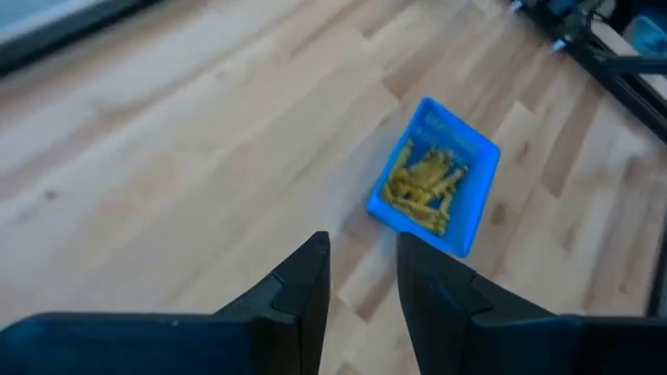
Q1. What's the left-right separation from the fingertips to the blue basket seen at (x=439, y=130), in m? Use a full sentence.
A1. The left/right displacement of the blue basket seen at (x=439, y=130) relative to the tool tip is 0.116 m to the right.

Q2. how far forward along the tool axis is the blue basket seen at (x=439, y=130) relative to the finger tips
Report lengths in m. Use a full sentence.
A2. Only counting the approach direction, the blue basket seen at (x=439, y=130) is forward of the fingertip plane by 0.317 m.

